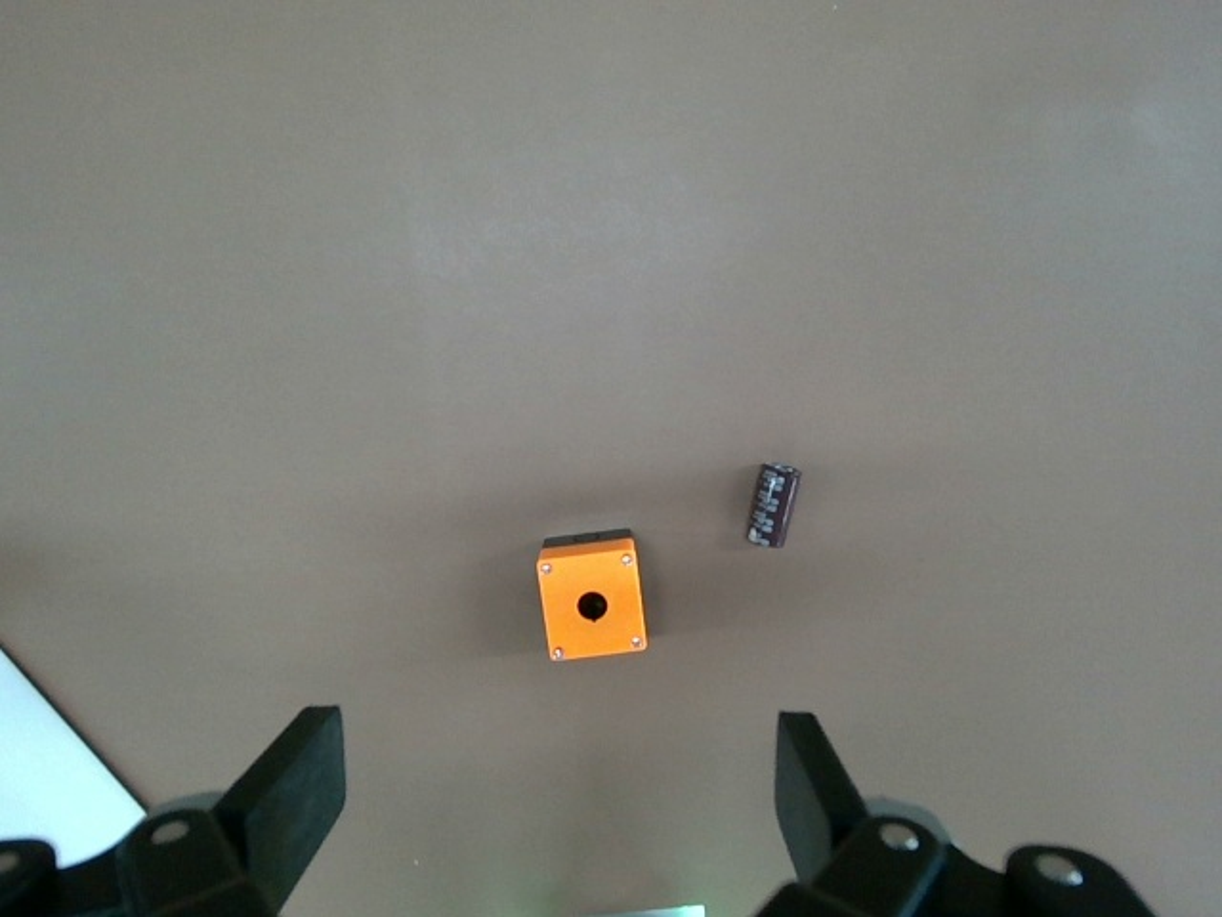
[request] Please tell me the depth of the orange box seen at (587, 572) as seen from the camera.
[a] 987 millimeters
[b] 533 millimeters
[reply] b
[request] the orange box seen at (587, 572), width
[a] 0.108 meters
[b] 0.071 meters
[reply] b
